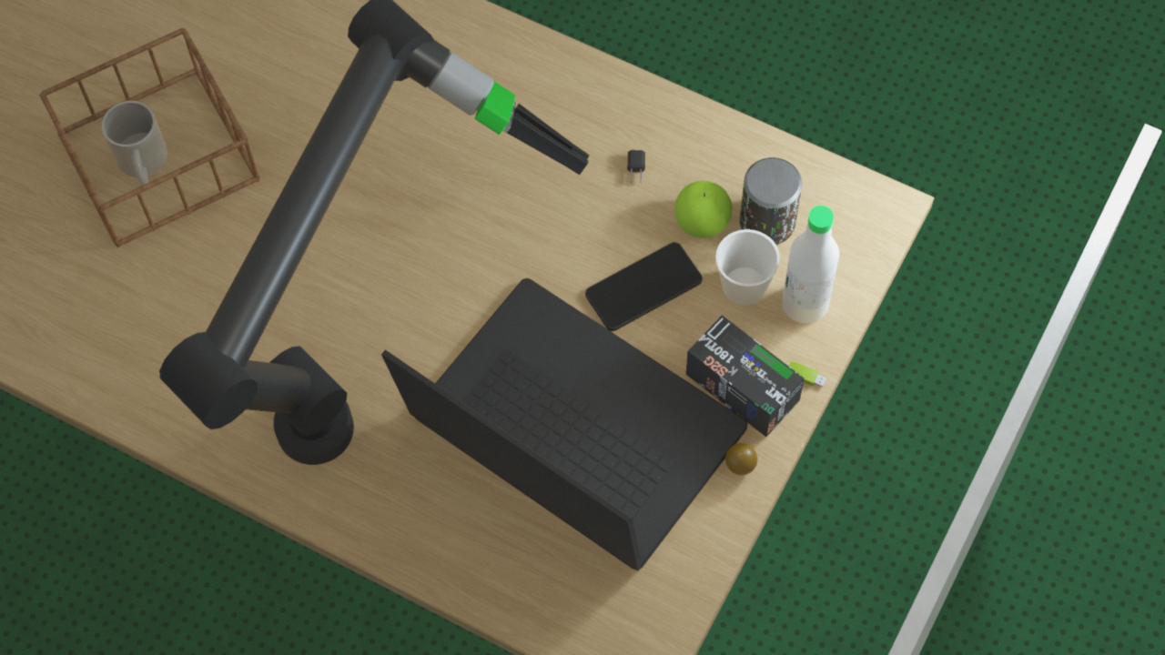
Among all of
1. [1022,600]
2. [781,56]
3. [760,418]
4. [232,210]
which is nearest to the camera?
[760,418]

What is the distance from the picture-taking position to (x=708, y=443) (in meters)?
2.554

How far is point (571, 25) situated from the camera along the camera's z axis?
3.926m

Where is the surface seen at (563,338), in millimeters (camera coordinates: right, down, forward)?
(-24, 14, 2619)

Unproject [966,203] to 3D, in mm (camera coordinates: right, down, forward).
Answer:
(698, -226, 3745)

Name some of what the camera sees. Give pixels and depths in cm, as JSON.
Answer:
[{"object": "mug", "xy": [135, 139], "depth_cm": 276.7}, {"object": "phone", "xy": [643, 286], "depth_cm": 265.4}]

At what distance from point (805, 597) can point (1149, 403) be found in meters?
0.702

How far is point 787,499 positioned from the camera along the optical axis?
3.502m

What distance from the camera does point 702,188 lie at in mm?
2647

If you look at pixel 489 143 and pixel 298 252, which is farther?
pixel 489 143

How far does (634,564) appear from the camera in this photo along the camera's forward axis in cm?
246.2

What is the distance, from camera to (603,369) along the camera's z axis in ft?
8.529

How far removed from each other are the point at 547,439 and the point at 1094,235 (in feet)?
2.326

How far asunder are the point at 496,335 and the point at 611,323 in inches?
5.80

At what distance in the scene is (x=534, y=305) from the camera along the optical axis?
103.97 inches

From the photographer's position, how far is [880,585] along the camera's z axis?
3434 millimetres

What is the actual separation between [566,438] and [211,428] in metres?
0.488

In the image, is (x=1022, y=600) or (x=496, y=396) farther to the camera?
(x=1022, y=600)
